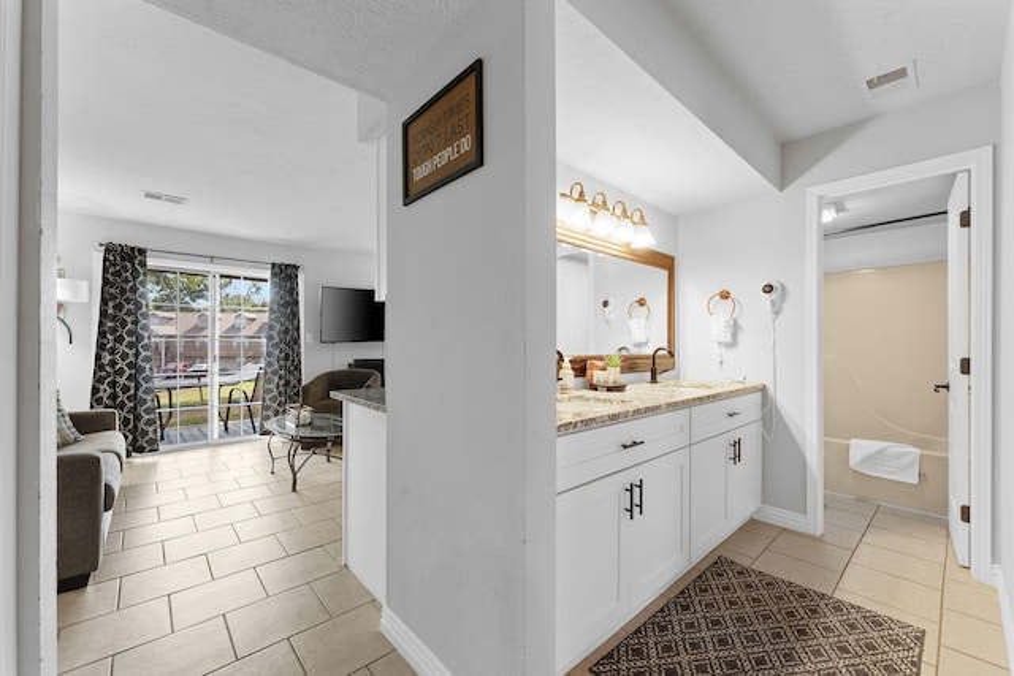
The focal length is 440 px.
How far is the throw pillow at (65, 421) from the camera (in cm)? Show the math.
Edge pixels: (57, 390), (59, 448)
Real span ~ 38.2 cm
Apparent span = sqrt((59 - 57)**2 + (448 - 390)**2) = 58 px
Depth = focal length * real span / apparent span = 440 * 38.2 / 58 = 289.8 cm
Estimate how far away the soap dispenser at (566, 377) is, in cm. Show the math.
Edge pixels: (565, 357), (565, 393)
Real span ~ 19.3 cm
Apparent span = 393 - 357 = 36 px
Depth = focal length * real span / apparent span = 440 * 19.3 / 36 = 235.9 cm
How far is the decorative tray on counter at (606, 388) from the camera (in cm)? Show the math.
Edge pixels: (589, 387), (626, 387)
Real span ~ 20.8 cm
Apparent span = 626 - 589 = 37 px
Depth = focal length * real span / apparent span = 440 * 20.8 / 37 = 247.4 cm
